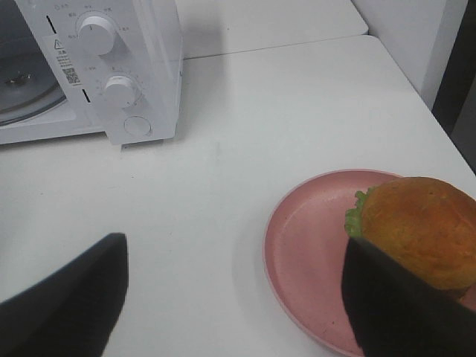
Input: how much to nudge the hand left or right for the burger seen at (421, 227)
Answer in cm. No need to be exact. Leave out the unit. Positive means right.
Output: 14
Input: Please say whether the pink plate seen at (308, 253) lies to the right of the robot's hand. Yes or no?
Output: Yes
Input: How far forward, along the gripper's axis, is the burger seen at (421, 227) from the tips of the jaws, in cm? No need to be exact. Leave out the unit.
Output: 13
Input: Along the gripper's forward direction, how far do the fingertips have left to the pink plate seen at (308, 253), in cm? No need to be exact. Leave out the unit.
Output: 22
